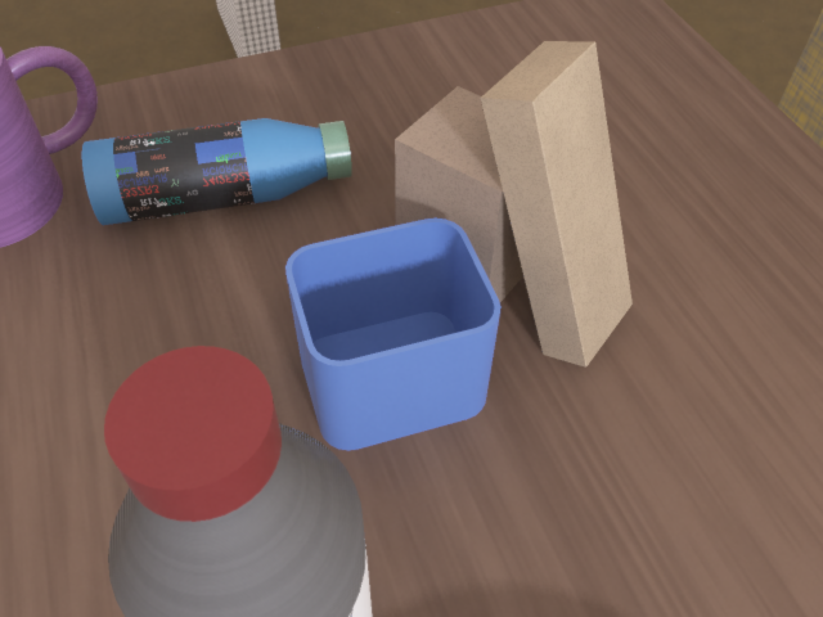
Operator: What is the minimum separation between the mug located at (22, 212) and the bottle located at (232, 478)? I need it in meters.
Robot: 0.23
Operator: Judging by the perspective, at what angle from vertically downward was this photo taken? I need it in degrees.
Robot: 38
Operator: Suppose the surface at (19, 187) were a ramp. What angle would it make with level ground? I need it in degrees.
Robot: 90
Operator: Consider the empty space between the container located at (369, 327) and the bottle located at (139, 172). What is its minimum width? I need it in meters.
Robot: 0.08
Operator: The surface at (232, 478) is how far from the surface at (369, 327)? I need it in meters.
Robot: 0.24
